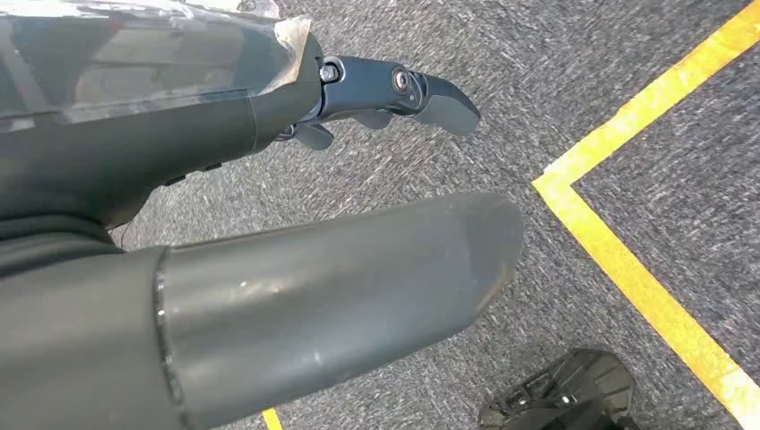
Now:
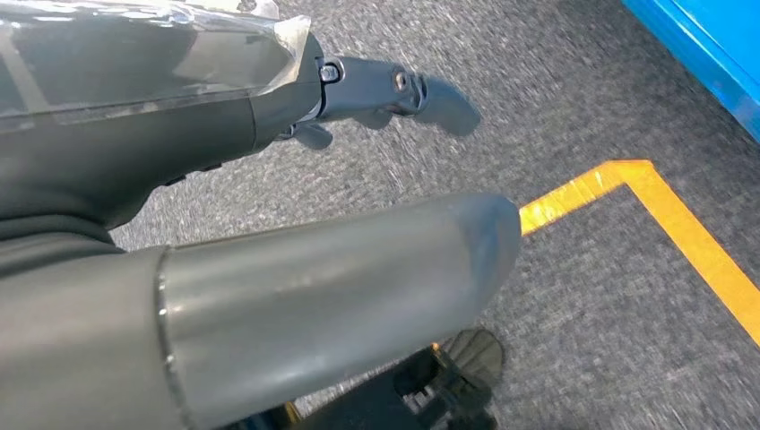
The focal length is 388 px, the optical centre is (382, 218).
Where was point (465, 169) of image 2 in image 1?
[551, 83]
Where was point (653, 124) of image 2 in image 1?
out of view
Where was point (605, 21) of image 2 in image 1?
out of view
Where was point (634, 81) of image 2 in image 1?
out of view
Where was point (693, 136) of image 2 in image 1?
out of view
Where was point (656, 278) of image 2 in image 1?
out of view
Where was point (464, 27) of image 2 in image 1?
out of view
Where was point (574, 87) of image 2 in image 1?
out of view
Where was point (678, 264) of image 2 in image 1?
out of view
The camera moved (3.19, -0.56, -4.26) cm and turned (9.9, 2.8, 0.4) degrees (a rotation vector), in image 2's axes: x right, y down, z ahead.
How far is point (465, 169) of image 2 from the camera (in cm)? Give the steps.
Match in image 1: (551, 83)
Lens distortion: small
With the camera's turn undone = (551, 83) rotated by (-9.9, -2.8, -0.4) degrees = (522, 155)
Shift in x = 522 - 465 = 57 px
Pixels from centre = 522 - 382 = 140 px
Depth = (focal length * move right - pixels from centre * move ahead) / shift = (388 * 3.19 - 140 * (-4.26)) / 57 = (1237.72 - (-596.4)) / 57 = 1834.12 / 57 = 32.2 cm
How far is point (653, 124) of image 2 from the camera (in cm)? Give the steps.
Match in image 1: out of view, so can't triangulate
Depth ≈ 27.0 cm
